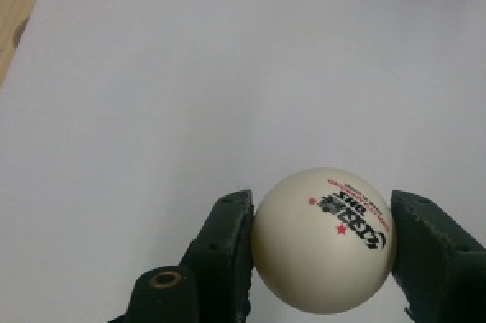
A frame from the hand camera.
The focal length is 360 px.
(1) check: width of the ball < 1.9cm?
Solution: no
